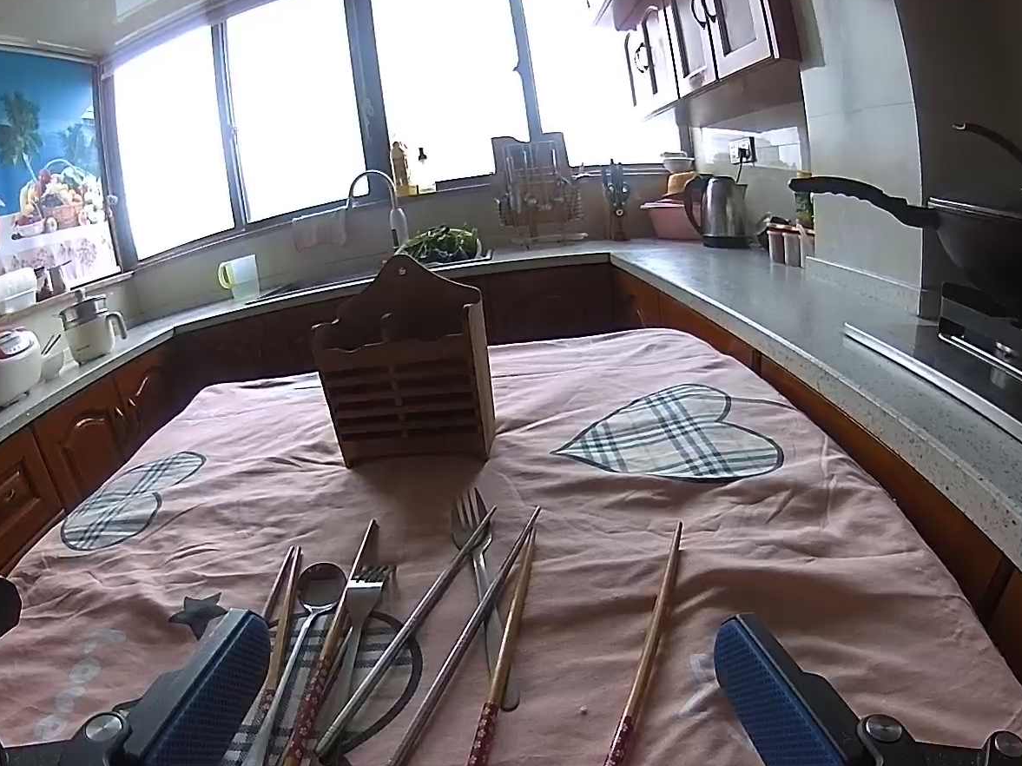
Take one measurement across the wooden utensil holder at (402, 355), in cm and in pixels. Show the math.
Real span ~ 18.7 cm
Opposite edges: (391, 257), (410, 454)
Apparent span = sqrt((410 - 391)**2 + (454 - 257)**2) = 198 px
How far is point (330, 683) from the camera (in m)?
0.26
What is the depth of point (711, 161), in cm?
171.8
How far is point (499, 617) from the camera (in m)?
0.29
